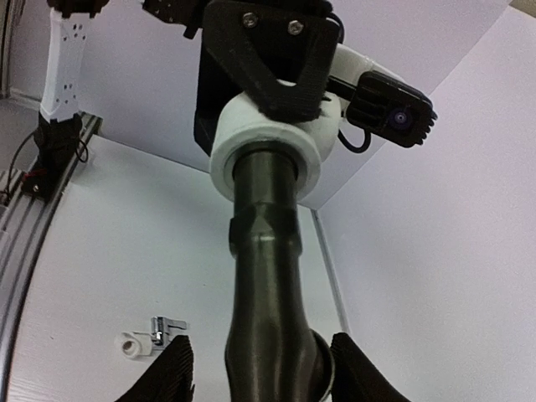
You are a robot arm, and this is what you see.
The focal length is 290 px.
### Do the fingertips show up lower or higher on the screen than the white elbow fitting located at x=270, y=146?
In the picture, the fingertips appear lower than the white elbow fitting located at x=270, y=146.

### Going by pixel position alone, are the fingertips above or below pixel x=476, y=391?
In the camera image, the fingertips are above pixel x=476, y=391.

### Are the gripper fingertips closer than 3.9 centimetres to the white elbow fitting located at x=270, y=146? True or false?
False

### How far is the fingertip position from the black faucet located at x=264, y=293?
The gap is 47 millimetres.

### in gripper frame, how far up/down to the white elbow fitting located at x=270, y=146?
The gripper should go 64 millimetres up.

